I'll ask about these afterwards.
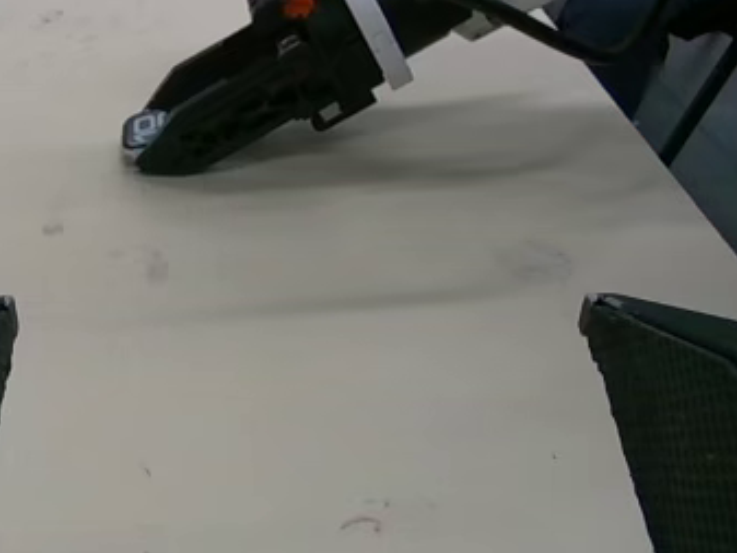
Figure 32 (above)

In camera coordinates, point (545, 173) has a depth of 37.0 centimetres.
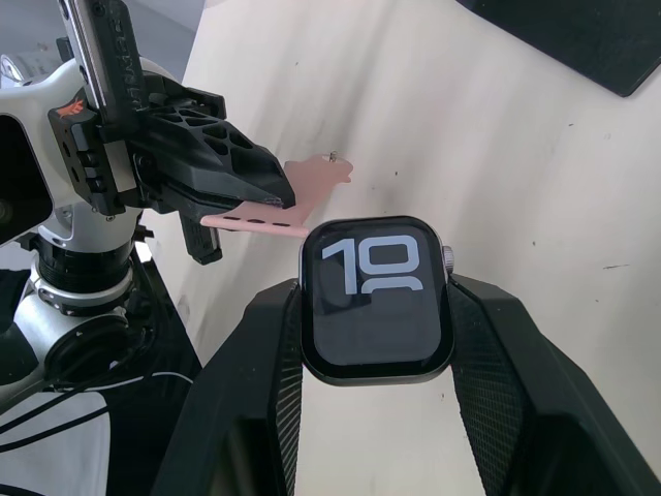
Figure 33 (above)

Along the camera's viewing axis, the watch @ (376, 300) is 9.4 centimetres out.
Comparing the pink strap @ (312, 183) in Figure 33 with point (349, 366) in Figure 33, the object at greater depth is the pink strap @ (312, 183) in Figure 33.
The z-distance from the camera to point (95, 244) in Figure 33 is 27.0 centimetres.
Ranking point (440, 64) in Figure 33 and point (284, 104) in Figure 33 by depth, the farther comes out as point (284, 104) in Figure 33.
